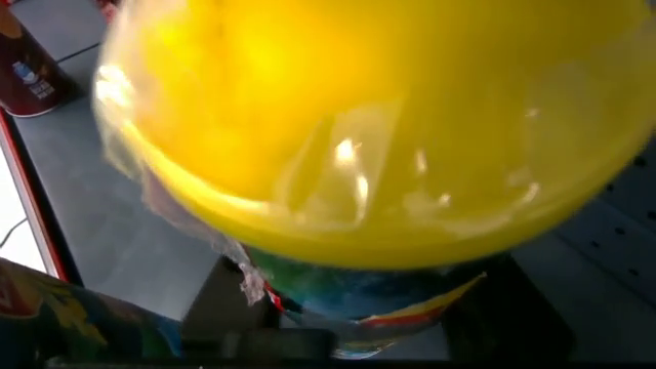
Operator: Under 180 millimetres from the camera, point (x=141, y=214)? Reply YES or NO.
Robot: NO
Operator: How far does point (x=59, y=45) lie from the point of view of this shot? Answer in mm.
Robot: 433
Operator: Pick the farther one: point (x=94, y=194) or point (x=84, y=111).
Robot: point (x=84, y=111)
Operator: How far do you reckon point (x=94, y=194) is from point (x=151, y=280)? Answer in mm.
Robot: 106
